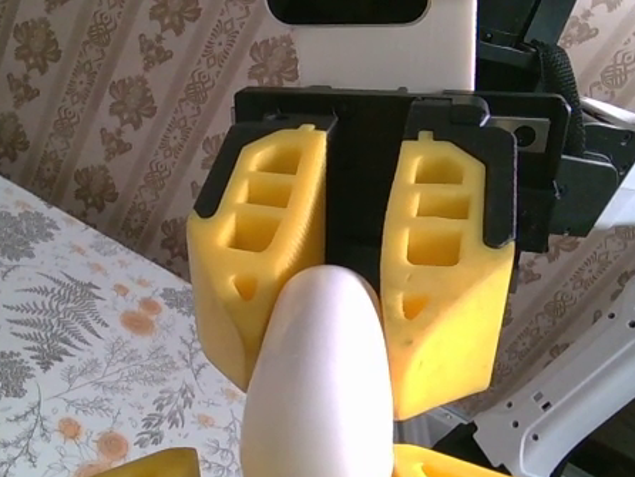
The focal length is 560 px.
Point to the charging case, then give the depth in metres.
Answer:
[316, 425], 0.071 metres

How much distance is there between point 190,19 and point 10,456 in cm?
52.7

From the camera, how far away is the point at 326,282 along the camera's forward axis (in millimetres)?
94

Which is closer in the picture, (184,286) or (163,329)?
(163,329)

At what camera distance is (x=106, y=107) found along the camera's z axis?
2.387ft

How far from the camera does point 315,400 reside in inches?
2.88

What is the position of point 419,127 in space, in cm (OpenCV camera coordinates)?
(2.4, -2.6, 13.6)

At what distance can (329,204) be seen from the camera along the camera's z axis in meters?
0.168

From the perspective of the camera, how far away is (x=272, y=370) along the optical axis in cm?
7.9

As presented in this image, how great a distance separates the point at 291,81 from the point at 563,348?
1.724 feet

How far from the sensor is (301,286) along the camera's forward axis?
95 millimetres

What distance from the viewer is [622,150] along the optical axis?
0.867ft

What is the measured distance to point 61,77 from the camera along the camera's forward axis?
0.719m

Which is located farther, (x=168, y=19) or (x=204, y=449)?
(x=168, y=19)

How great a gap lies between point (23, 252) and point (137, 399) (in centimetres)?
22.6

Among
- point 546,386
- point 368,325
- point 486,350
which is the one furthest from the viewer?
point 546,386

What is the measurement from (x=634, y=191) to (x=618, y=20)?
1.485ft

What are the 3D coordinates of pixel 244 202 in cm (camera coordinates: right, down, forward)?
(-1.7, -0.8, 12.5)
